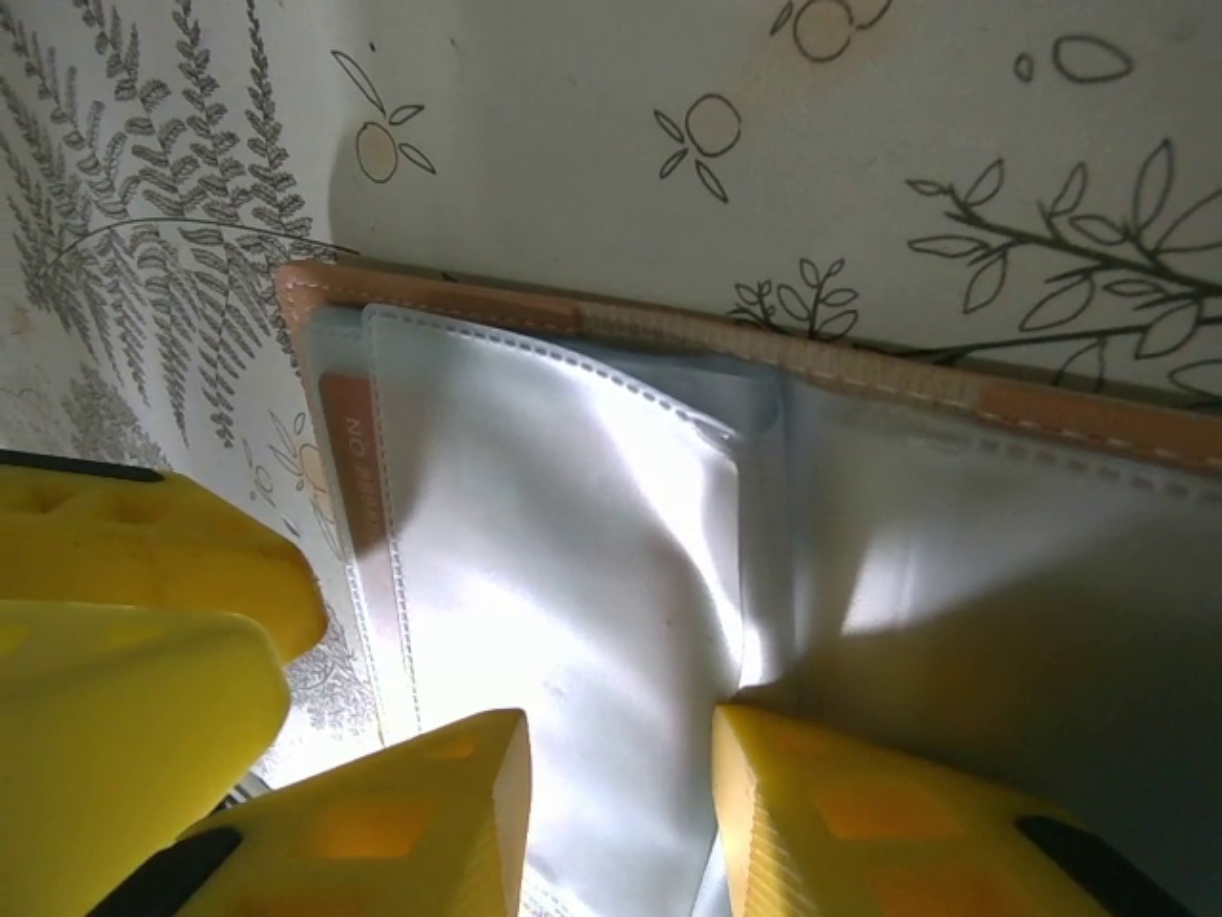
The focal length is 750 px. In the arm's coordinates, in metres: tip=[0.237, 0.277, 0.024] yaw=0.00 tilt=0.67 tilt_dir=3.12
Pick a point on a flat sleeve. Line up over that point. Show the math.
Flat sleeve: pixel (554, 574)
Where the gripper would land: (660, 708)
Offset right in the image ≈ -0.017 m
Offset up in the image ≈ 0.015 m
Image right, in the arm's axes = (cos(yaw), sin(yaw)) = (cos(0.00), sin(0.00)) = (1.000, 0.000)
Image up, in the arm's axes = (-sin(yaw), cos(yaw)) = (0.000, 1.000)
Move = offset right × image right + offset up × image up = -0.017 × (1.000, 0.000) + 0.015 × (0.000, 1.000) = (-0.017, 0.015) m
Goal = tip + move = (0.237, 0.277) + (-0.017, 0.015) = (0.220, 0.292) m
Length of the move = √((-0.017)² + 0.015²) = 0.023 m
Lined up to begin with (within 0.02 m)? 0.023 ≥ 0.02, so no
